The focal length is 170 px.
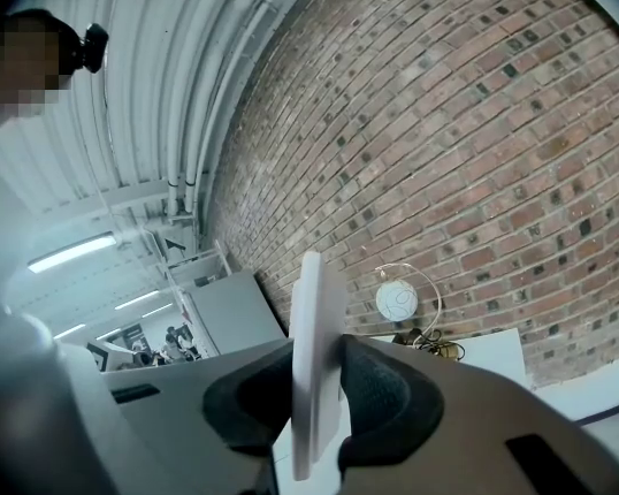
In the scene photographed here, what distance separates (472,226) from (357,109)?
54.5cm

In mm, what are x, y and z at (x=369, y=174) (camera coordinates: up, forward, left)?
(260, 565, -209)

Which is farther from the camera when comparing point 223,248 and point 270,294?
point 223,248

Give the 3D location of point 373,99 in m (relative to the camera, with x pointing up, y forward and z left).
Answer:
(0.506, 0.463, -0.205)

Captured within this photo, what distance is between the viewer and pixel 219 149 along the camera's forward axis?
140.5 centimetres

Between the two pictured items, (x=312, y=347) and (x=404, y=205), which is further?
(x=404, y=205)

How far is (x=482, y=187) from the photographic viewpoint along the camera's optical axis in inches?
12.94

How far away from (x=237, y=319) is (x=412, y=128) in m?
1.416

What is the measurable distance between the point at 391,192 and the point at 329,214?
288 millimetres

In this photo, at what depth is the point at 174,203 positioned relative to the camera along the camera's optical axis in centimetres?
157.5

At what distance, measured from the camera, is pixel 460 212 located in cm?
39.2

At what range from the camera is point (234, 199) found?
1.409m

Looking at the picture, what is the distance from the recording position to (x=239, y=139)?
1.117 metres

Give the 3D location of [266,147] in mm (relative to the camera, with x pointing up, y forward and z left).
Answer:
(575, 928, 258)

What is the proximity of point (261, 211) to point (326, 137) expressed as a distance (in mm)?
656

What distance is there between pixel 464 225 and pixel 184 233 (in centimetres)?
295.5

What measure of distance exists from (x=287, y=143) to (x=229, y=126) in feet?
2.614

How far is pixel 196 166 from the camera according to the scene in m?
1.329

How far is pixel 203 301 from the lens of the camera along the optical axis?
108.4 cm

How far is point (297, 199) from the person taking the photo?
863 millimetres

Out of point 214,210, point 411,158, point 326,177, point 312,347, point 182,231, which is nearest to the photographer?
point 312,347

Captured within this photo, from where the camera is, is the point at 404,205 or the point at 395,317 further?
the point at 404,205

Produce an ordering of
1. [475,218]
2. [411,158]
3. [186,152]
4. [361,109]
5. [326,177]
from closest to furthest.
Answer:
[475,218], [411,158], [361,109], [326,177], [186,152]
